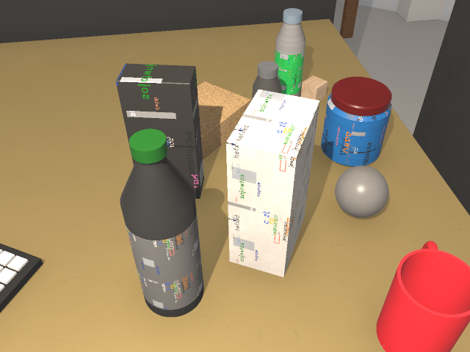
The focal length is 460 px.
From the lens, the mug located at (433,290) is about 18.5 in away.
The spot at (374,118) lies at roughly 24.2 in from the camera.
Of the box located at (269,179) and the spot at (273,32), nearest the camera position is the box located at (269,179).
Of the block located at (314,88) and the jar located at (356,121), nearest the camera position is the jar.
